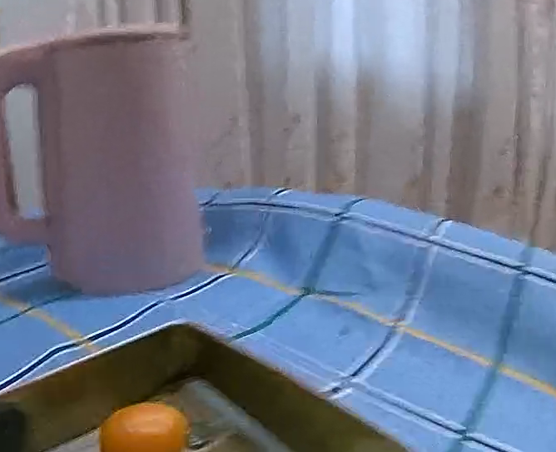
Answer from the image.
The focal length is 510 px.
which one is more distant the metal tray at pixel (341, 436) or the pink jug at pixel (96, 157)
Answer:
The pink jug
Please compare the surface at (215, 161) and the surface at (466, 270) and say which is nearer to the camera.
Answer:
The surface at (466, 270)
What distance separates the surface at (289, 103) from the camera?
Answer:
106.0 cm
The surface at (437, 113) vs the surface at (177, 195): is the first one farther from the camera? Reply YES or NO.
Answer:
YES
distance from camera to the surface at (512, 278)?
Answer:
34.0 cm
